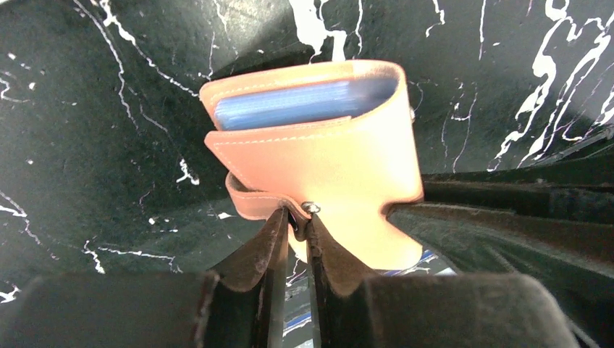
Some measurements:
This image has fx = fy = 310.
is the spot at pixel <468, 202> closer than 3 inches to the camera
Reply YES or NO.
NO
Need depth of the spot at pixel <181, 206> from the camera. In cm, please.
14.9
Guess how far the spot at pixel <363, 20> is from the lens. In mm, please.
126
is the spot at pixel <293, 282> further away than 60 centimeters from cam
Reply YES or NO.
NO
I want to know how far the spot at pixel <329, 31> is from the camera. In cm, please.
12.3
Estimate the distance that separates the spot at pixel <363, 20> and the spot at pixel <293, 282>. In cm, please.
18.7
